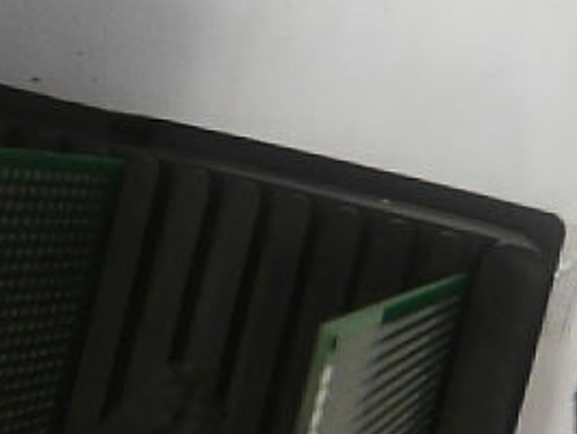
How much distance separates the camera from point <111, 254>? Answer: 8 inches
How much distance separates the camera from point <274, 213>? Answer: 8 inches
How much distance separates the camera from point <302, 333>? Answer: 8 inches
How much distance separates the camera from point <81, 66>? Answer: 9 inches
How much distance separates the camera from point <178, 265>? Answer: 8 inches
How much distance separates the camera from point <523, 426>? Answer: 9 inches
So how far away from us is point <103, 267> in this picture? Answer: 8 inches
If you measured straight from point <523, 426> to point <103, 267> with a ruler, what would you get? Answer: 4 inches
